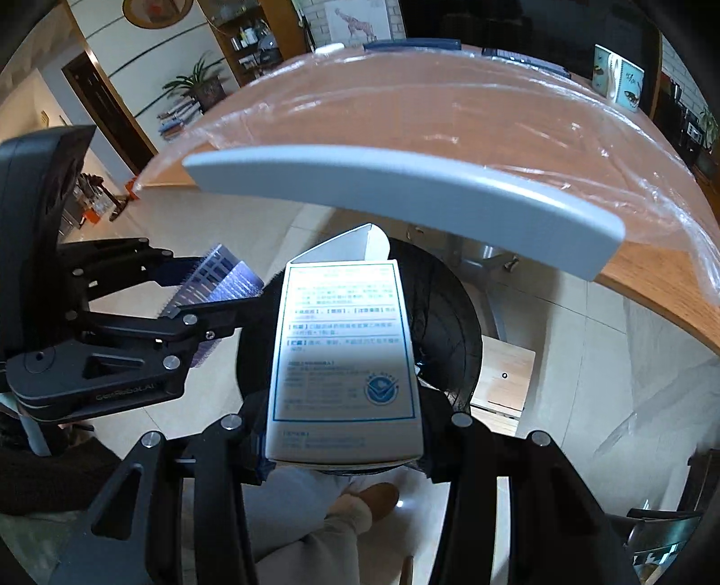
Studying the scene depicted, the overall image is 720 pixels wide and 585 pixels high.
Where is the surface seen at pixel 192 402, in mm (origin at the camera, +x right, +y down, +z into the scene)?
(-641, 418, 979)

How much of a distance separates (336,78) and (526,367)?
1.715 feet

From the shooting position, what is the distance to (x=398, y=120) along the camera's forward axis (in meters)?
0.167

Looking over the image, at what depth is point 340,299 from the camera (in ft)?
0.323

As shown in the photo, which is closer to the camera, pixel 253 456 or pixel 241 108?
pixel 253 456

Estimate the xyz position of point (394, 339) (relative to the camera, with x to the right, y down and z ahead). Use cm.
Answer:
(1.6, 1.2, 8.9)

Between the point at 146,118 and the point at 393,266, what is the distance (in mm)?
1874

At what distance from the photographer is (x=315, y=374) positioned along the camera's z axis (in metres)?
0.084

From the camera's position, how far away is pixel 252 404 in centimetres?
8.6

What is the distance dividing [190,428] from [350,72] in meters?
1.230

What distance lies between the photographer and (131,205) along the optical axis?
2233 mm

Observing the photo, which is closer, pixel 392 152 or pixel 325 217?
pixel 392 152

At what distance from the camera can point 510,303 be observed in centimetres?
86.4

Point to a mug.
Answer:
(618, 76)

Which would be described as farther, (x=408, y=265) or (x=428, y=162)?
(x=408, y=265)

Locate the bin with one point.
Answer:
(445,310)

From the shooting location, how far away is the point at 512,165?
122mm

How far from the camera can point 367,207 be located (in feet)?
0.477

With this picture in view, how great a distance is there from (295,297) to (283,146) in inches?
4.03
